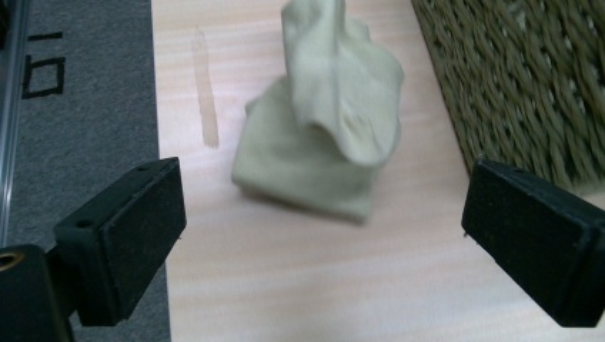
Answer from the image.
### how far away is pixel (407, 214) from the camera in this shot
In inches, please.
It's about 7.3 inches away.

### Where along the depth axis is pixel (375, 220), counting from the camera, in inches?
Approximately 7.3 inches.

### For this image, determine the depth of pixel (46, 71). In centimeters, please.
I'd say 89.9 centimeters.

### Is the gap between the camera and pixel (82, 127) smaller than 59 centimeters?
No

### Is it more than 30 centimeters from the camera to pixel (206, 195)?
No

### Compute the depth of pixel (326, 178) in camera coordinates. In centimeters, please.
17.8 centimeters, roughly.

